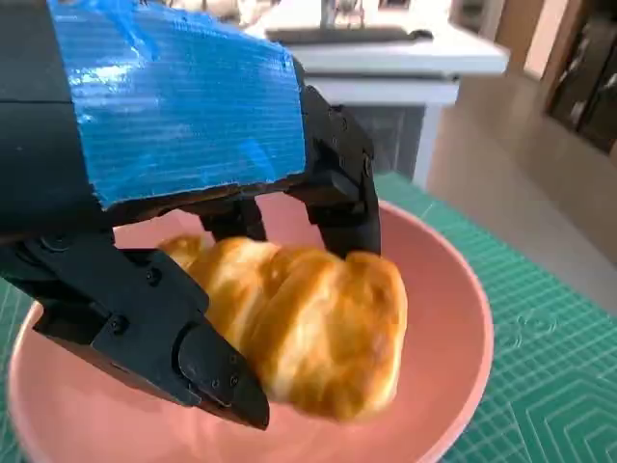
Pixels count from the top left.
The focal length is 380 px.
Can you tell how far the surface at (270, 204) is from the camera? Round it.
28 cm
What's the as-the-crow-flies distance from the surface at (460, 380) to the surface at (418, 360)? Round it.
4 cm
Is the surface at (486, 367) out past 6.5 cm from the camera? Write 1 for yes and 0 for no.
1
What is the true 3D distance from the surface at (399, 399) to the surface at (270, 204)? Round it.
16 cm
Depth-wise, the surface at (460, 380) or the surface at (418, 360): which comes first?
the surface at (460, 380)
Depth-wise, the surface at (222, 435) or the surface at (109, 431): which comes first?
the surface at (109, 431)
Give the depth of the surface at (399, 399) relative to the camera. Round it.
18 cm
